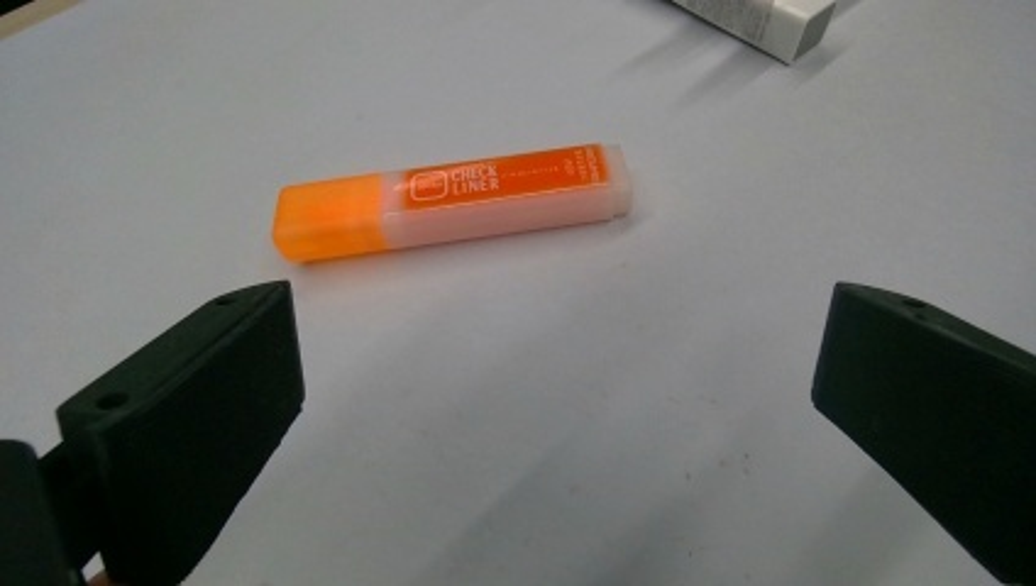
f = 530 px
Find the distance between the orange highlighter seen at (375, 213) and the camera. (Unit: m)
It's about 0.171 meters away.

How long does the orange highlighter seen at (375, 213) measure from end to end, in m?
Somewhere around 0.116 meters.

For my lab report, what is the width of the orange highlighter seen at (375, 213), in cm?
Close to 2.6 centimeters.

